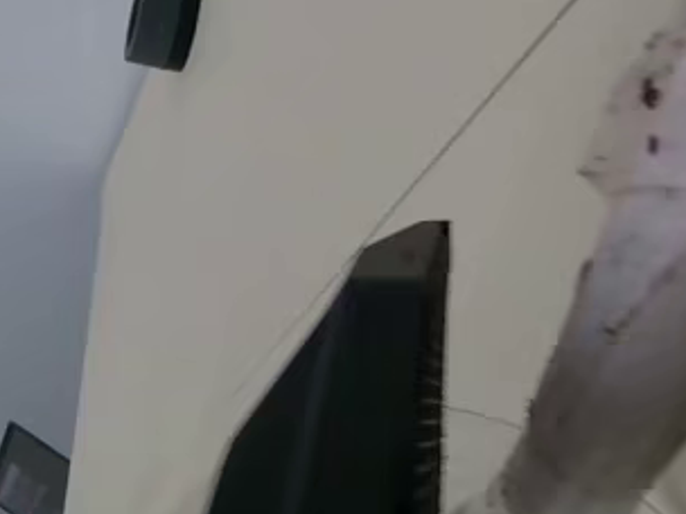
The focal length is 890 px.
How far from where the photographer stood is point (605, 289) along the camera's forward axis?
0.07 m

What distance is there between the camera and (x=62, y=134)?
2.765 feet

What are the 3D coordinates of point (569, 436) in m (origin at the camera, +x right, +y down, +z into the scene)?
(0.021, 0.016, 0.082)

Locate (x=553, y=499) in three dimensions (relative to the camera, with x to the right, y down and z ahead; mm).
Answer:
(21, 24, 89)

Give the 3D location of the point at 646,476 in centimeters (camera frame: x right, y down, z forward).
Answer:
(2.8, 2.1, 8.3)

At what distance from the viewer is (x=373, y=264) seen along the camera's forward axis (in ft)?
0.26

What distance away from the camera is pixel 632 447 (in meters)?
0.08

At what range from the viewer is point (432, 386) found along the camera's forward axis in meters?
0.07

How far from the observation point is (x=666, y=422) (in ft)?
0.24

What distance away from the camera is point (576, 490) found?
0.283 ft

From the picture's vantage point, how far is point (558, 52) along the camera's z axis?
0.560ft

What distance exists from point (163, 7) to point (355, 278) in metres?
0.54

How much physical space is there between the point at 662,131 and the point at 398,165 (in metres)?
0.18

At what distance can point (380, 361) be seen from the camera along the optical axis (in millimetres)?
69
